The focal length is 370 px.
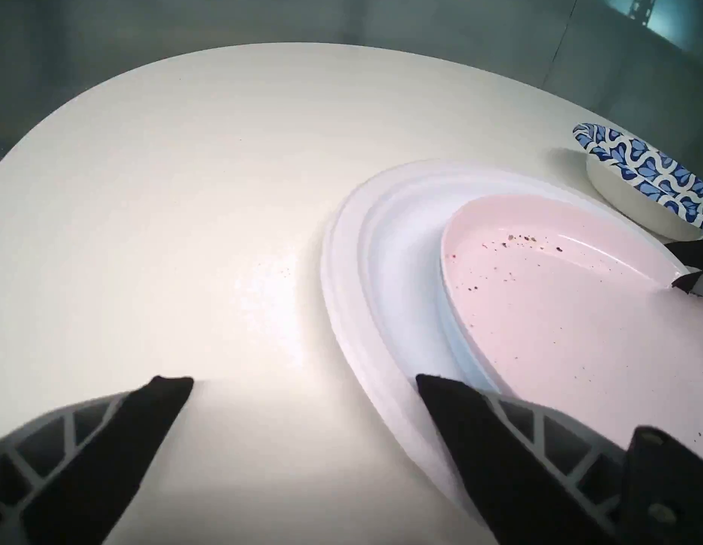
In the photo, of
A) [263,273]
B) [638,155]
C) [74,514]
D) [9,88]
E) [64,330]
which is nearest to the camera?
[74,514]

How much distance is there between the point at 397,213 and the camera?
7.53 inches

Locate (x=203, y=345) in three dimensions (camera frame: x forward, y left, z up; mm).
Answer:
(135, 57, -28)

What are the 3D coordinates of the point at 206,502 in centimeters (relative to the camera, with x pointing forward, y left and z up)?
(9.6, 4.2, -6.8)

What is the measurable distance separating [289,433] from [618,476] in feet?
0.304

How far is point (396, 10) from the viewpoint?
66.7 centimetres

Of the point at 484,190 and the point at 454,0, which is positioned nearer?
the point at 484,190

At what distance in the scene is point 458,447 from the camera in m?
0.091

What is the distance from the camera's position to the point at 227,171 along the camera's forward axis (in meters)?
0.230

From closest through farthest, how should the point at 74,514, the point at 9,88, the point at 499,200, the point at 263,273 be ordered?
the point at 74,514, the point at 263,273, the point at 499,200, the point at 9,88

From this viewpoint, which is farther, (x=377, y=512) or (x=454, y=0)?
(x=454, y=0)

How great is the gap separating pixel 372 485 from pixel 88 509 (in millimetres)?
83

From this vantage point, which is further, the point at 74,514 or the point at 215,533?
the point at 215,533

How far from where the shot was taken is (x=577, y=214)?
219 mm

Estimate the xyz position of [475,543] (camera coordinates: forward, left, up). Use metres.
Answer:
(0.105, -0.041, -0.084)

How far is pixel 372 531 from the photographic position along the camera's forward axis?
10.2cm

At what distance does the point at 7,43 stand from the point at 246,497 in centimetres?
84.6

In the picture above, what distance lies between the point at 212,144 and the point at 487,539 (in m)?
0.270

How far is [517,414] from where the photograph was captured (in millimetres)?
84

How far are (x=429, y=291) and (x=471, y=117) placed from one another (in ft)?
1.089

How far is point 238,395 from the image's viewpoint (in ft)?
0.406

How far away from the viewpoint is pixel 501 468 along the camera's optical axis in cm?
7.6
